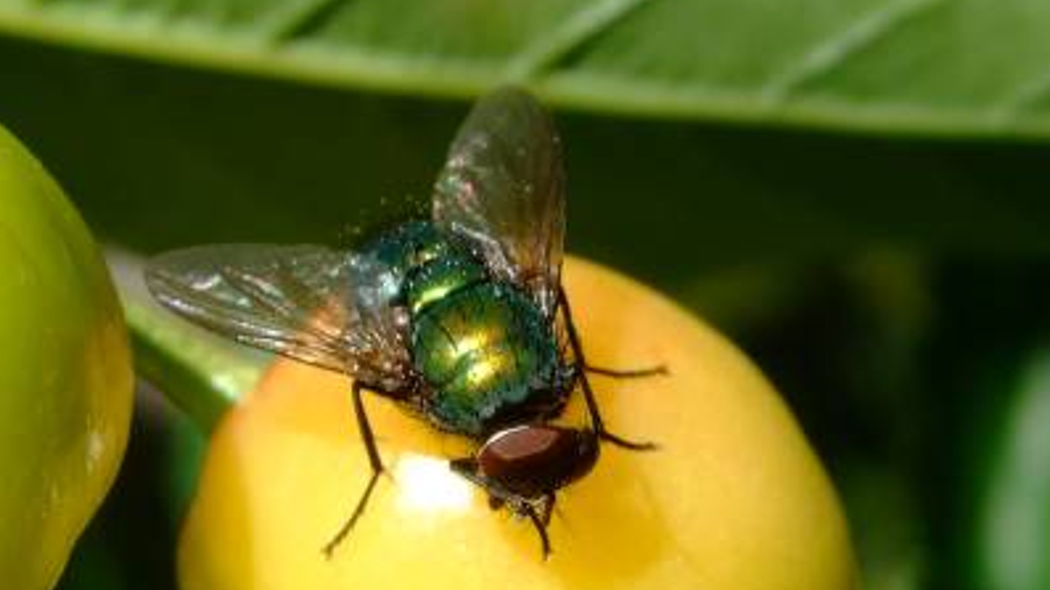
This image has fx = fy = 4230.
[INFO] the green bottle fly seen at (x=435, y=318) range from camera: 12.4 cm
